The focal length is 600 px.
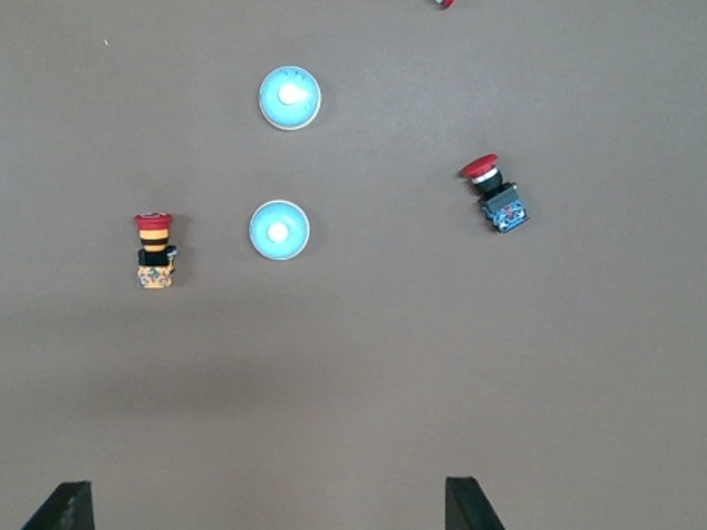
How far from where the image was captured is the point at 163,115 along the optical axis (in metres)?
0.620

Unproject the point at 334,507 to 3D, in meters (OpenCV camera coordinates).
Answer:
(-0.022, 0.283, 0.692)

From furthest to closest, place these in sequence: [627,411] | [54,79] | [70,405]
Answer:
[627,411] → [70,405] → [54,79]

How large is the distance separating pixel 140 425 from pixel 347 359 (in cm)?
24.8

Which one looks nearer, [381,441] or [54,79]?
[54,79]

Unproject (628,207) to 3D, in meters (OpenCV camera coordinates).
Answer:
(0.296, -0.062, 0.669)

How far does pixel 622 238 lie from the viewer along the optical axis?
673 mm

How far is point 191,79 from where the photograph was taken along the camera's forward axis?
2.027 ft

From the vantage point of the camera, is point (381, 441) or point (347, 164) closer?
point (347, 164)

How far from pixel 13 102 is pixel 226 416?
1.348 feet

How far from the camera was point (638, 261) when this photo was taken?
0.678 m

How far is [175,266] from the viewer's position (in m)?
0.642

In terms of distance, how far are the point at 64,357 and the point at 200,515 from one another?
0.241 metres

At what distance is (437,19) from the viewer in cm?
62.9

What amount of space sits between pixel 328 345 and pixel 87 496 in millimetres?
525

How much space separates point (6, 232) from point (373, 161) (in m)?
0.405

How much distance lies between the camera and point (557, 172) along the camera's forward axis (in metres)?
0.659

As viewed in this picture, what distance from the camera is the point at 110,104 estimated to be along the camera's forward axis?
614mm

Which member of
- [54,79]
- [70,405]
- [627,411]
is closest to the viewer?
[54,79]

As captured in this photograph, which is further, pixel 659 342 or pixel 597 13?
pixel 659 342

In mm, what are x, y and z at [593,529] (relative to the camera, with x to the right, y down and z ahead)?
(281, 311, 718)

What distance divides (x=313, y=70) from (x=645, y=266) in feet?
1.378

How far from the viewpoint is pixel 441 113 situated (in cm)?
64.2
